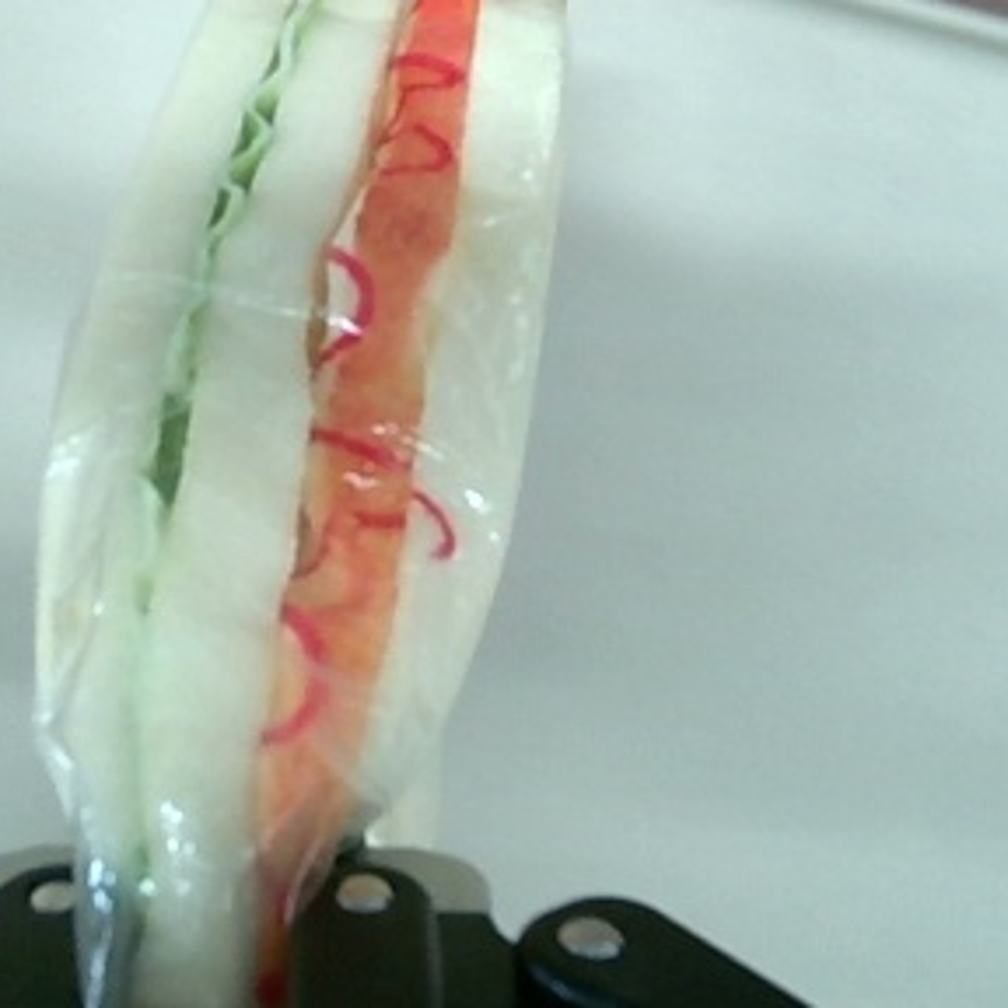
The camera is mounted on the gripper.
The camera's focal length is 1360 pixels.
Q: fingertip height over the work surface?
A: 13 cm
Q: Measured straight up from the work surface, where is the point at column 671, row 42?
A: 0 cm
